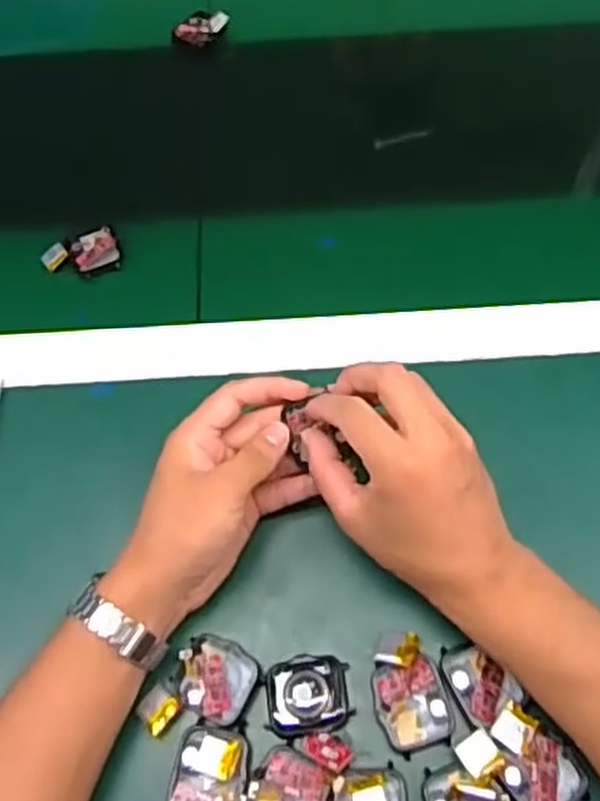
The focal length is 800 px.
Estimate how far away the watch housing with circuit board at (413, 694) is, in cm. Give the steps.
Endpoints: (388, 641), (428, 748)
Actual size ≈ 6.3 cm
Size in pixels = sqrt((428 - 388)^2 + (748 - 641)^2) = 114 px
Distance from the camera = focal length * actual size / size in pixels = 800 * 6.3 / 114 = 44.2 cm
